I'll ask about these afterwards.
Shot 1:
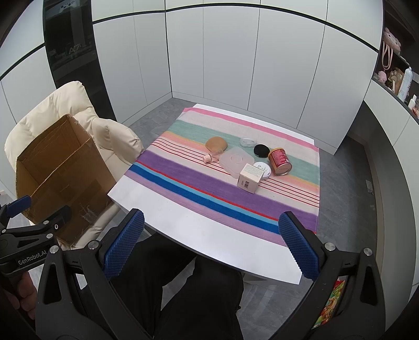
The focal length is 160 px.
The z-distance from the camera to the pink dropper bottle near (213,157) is 19 inches.
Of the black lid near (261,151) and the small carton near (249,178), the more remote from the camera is the black lid.
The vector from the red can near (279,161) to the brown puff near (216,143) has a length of 8 inches.
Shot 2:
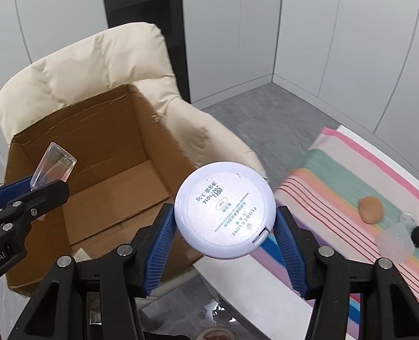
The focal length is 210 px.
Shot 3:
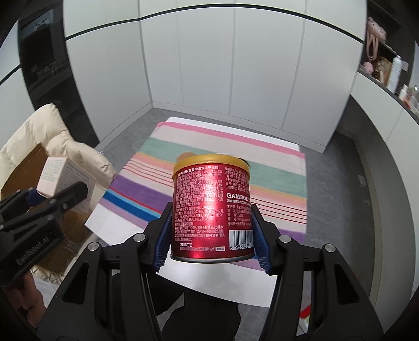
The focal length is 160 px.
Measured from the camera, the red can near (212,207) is 3 inches away.
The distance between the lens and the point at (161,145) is 21 inches.
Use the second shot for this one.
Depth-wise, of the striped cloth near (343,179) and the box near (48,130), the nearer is the box.
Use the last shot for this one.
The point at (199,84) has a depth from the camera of 50 inches.
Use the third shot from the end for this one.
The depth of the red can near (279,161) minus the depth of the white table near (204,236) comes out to 3 inches.
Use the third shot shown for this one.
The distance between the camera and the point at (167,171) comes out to 18 inches.
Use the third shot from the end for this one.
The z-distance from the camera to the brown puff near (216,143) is 20 inches.
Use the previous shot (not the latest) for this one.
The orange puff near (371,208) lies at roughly 14 inches from the camera.
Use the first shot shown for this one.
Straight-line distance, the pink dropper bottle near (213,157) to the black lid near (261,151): 6 inches.
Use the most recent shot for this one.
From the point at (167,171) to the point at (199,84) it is 42 inches.
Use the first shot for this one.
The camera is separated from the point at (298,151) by 20 inches.
